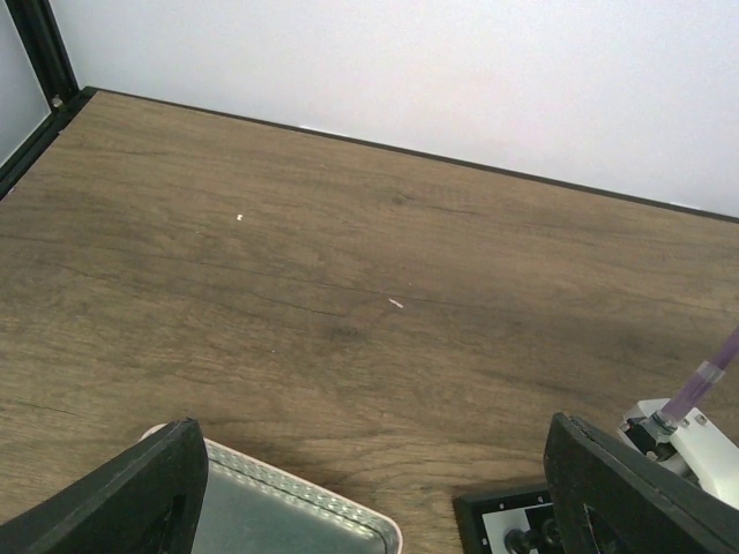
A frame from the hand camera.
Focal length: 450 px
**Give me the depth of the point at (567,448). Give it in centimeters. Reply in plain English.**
In this image, the depth of the point at (567,448) is roughly 8.5 cm.

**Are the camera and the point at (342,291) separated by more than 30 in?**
No

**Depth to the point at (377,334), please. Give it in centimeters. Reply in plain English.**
The distance from the camera to the point at (377,334) is 40.9 cm.

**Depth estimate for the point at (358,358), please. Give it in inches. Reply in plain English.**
From where the picture was taken, the point at (358,358) is about 15.4 in away.

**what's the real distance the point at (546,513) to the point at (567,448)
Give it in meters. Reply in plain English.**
From the point at (546,513) to the point at (567,448) it is 0.289 m.

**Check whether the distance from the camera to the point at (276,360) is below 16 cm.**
No

